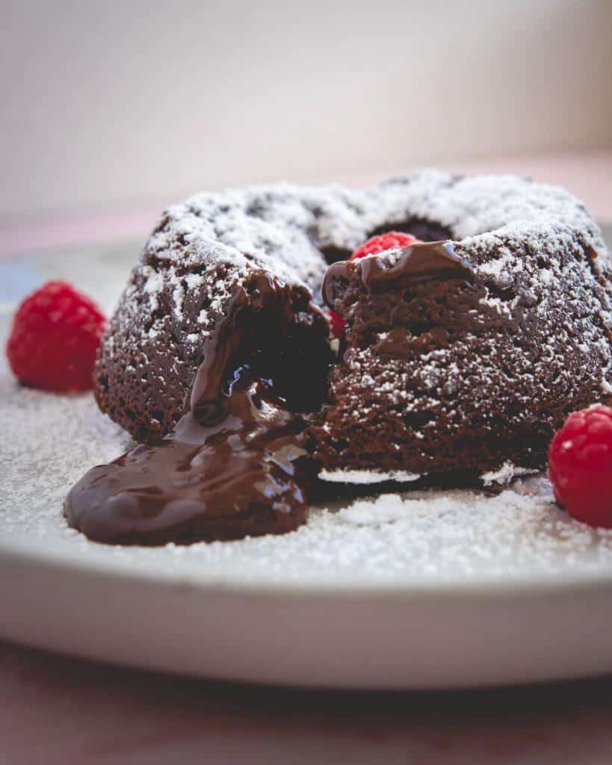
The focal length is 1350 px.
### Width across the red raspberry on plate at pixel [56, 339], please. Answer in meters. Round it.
0.02

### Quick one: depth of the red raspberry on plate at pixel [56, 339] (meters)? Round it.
0.26

